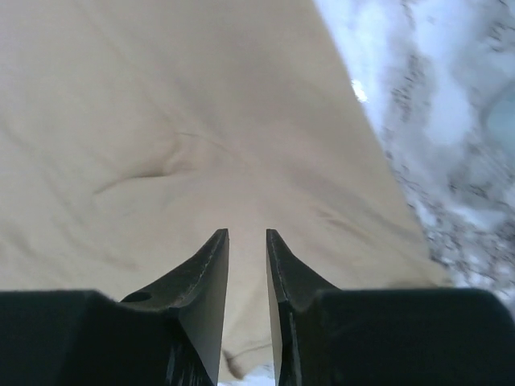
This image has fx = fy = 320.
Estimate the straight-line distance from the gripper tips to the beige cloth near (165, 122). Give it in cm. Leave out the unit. 11
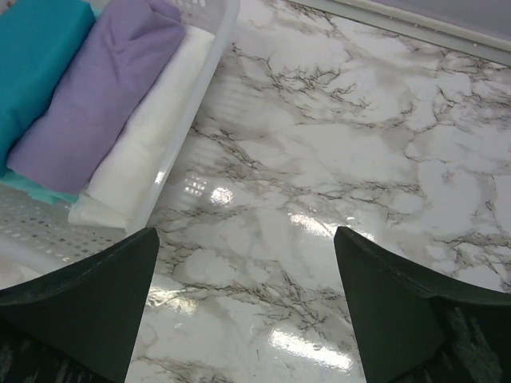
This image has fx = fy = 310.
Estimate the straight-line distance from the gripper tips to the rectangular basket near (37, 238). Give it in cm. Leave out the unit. 40
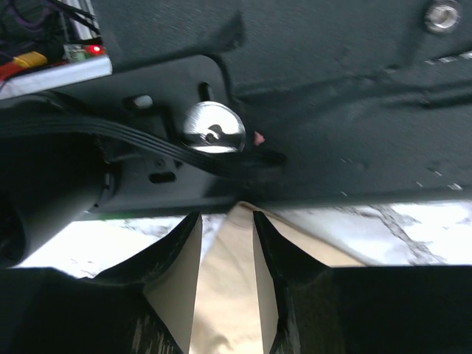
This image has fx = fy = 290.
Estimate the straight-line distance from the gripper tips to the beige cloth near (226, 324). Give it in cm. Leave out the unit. 10
